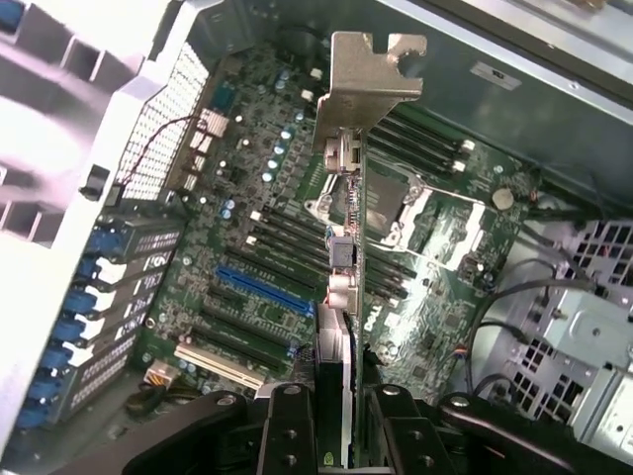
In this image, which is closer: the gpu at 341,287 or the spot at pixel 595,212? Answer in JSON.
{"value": "gpu at 341,287"}
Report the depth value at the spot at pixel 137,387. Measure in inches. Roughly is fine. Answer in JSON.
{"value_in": 14}
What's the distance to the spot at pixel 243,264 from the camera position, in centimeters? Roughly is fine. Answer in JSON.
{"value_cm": 36}
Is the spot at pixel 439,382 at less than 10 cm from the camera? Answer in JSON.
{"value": false}
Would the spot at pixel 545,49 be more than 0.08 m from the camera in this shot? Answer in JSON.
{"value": true}
